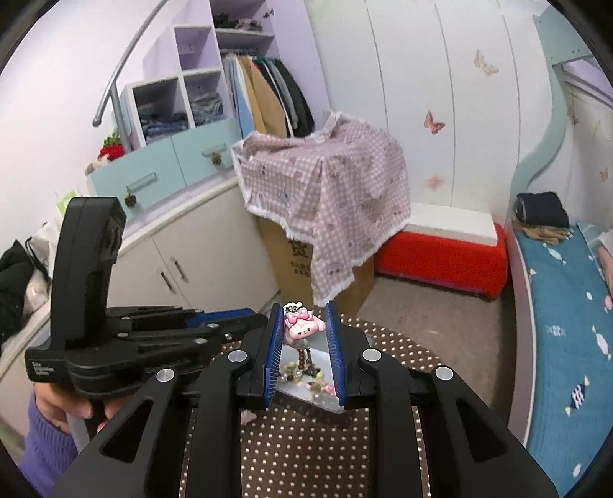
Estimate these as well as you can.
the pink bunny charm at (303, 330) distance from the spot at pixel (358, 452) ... 0.193 m.
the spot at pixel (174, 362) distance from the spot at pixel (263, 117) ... 1.218 m.
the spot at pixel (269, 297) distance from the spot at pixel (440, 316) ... 0.968 m.
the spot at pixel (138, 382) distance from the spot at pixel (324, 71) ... 1.620 m.
